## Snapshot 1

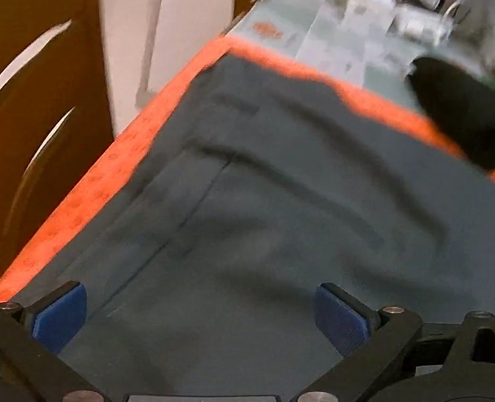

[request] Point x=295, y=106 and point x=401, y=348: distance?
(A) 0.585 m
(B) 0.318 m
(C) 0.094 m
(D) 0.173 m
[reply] B
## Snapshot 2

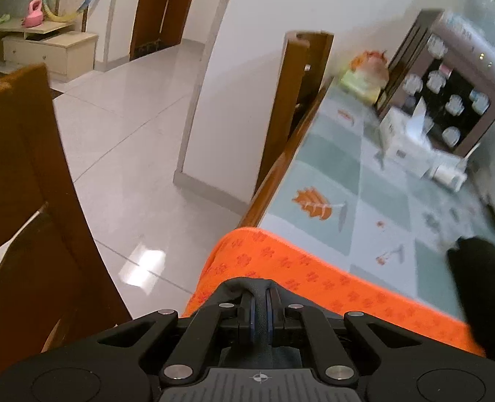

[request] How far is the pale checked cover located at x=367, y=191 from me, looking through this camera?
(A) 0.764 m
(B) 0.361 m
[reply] B
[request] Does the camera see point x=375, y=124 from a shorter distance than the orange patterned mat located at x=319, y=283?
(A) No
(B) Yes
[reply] A
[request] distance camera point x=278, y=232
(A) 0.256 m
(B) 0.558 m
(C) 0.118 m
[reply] A
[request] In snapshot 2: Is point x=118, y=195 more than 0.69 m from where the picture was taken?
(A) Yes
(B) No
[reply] A
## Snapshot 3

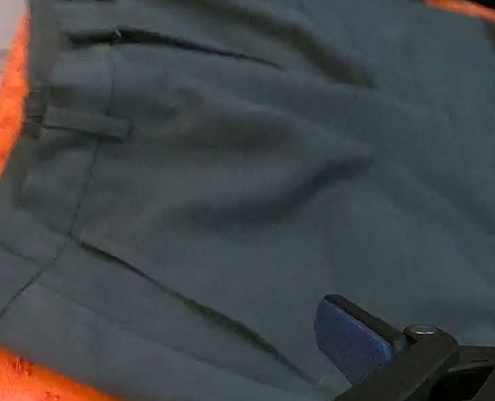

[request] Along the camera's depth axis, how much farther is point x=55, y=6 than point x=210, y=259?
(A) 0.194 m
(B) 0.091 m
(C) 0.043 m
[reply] B
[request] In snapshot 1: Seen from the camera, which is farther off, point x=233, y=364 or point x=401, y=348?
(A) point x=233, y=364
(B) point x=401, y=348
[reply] A
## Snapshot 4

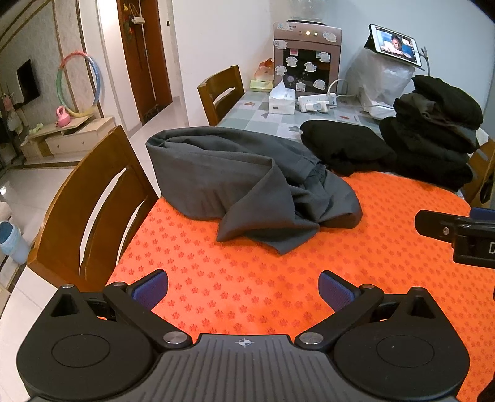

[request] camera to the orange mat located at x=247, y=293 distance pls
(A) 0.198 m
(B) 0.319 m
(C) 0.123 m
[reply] B
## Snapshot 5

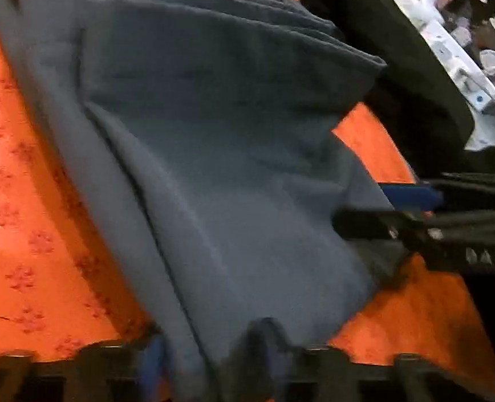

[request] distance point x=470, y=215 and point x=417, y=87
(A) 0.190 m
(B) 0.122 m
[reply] A
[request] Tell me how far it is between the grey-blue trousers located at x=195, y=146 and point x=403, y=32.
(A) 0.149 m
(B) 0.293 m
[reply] B
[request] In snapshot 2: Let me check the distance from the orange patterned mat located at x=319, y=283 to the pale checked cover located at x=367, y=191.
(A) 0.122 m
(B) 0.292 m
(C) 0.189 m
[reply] C
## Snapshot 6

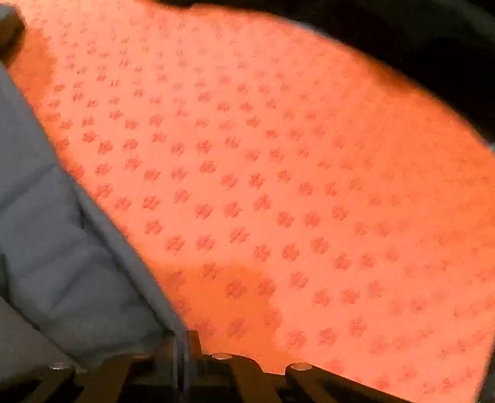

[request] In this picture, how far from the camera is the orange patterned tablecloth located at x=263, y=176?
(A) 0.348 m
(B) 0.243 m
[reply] B
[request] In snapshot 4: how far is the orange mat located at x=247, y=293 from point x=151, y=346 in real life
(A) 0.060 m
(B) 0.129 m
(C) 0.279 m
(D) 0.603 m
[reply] C
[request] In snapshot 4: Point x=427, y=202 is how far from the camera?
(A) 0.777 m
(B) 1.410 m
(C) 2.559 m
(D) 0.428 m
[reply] D
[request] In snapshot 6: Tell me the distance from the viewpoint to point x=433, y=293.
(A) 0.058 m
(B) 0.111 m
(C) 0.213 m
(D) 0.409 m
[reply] C
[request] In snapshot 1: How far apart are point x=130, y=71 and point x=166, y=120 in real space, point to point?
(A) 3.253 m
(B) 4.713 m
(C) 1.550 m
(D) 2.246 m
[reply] C
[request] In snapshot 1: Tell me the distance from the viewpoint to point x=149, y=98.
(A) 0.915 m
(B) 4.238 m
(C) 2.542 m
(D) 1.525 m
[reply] D
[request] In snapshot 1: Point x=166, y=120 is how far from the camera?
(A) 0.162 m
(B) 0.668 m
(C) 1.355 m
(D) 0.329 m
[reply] D
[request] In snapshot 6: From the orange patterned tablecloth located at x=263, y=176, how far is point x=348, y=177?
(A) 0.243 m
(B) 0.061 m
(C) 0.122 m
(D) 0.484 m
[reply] B
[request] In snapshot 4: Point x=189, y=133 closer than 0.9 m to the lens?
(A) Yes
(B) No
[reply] A
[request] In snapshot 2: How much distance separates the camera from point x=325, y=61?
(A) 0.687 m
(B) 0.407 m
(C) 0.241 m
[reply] A
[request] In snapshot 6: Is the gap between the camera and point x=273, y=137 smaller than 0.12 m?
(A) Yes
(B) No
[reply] B
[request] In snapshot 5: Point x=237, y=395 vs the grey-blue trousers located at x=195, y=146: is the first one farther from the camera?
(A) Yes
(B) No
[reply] B
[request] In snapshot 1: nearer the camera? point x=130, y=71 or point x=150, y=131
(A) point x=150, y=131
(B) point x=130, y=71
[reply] A
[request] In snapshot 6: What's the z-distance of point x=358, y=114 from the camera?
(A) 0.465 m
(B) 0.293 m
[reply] B
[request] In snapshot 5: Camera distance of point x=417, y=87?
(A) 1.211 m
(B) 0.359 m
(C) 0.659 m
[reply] B
